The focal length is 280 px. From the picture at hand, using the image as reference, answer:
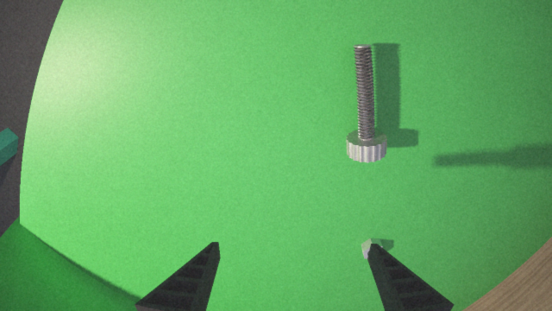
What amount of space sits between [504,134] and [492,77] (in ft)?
0.266

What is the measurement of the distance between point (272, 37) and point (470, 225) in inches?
14.50

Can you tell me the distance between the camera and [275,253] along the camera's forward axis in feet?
1.131

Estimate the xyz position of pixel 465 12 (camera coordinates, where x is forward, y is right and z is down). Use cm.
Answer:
(19.9, 18.4, -13.8)

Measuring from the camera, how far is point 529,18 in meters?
0.189

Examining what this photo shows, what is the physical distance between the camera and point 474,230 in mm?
333

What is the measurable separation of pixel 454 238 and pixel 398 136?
214mm

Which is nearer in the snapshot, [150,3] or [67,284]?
[150,3]

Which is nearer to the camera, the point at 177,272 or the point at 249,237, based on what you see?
the point at 177,272

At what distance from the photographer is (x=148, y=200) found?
308 mm

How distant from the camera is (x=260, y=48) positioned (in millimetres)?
227

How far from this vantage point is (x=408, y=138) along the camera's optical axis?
0.869 ft

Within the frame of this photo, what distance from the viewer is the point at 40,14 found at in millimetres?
730

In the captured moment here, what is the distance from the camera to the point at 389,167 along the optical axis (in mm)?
281

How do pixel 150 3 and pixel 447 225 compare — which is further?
pixel 447 225

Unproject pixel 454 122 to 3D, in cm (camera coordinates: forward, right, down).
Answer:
(25.4, 19.2, -3.6)

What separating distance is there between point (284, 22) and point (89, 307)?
528 millimetres

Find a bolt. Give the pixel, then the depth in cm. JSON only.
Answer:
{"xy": [366, 137], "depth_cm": 23.8}

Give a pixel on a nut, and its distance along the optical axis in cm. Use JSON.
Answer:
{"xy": [366, 246], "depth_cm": 32.6}
